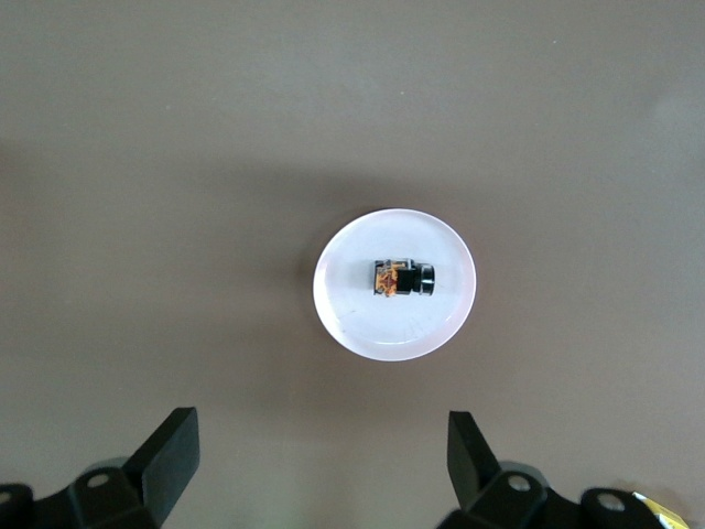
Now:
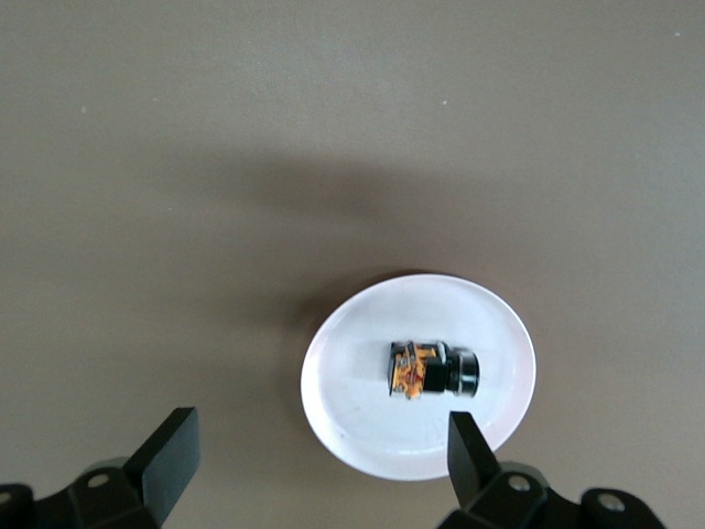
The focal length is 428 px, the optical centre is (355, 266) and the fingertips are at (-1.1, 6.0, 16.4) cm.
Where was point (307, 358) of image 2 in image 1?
[316, 274]
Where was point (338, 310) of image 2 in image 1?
[336, 236]
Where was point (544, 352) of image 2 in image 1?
[482, 266]
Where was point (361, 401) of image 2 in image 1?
[356, 305]
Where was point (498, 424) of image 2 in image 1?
[453, 320]
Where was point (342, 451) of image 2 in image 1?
[344, 341]
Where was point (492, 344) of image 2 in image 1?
[446, 261]
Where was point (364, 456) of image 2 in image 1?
[361, 346]
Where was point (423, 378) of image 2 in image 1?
[396, 281]
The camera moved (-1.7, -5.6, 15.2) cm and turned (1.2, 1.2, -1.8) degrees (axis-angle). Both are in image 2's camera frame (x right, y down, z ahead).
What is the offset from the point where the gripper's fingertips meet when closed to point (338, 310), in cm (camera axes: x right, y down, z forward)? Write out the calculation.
Same point in image 1: (336, 236)
Lens distortion: small
Corrected for the turn = (336, 236) rotated by (-1.2, -1.2, 1.8) degrees = (328, 244)
Shift in y = 244 − 310 = -66 px
Pixels from centre = 244 − 266 = -22 px
Depth = (focal length × move down − pixels from centre × move ahead) ÷ shift = (428 × (-5.6) − (-22) × 15.2) ÷ (-66) = (-2396.8 − (-334.4)) ÷ (-66) = -2062.4 ÷ (-66) = 31.2 cm
Right of the camera = (x − centre x) × depth ÷ focal length = (338 − 355) × 31.2 ÷ 428 = -1.2 cm
Down from the camera = (y − centre y) × depth ÷ focal length = (310 − 266) × 31.2 ÷ 428 = 3.2 cm
Offset = (right, down, depth) − fingertips = (-1.2, 3.2, 31.2) − (-1.1, 6.0, 16.4) = (-0.1, -2.8, 14.8) cm
Would the fingertips close on that exact spot? no
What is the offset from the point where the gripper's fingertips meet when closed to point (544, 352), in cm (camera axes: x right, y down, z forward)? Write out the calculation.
Same point in image 1: (482, 266)
Lens distortion: small
Corrected for the turn = (482, 266) rotated by (-1.2, -1.2, 1.8) degrees = (472, 279)
Shift in y = 279 − 352 = -73 px
Pixels from centre = 279 − 266 = 13 px
Depth = (focal length × move down − pixels from centre × move ahead) ÷ shift = (428 × (-5.6) − 13 × 15.2) ÷ (-73) = (-2396.8 − 197.6) ÷ (-73) = -2594.4 ÷ (-73) = 35.5 cm
Right of the camera ≈ 15.9 cm
Down from the camera ≈ 7.2 cm
Offset = (right, down, depth) − fingertips = (15.9, 7.2, 35.5) − (-1.1, 6.0, 16.4) = (17.0, 1.2, 19.1) cm
Would the fingertips close on that exact spot? no
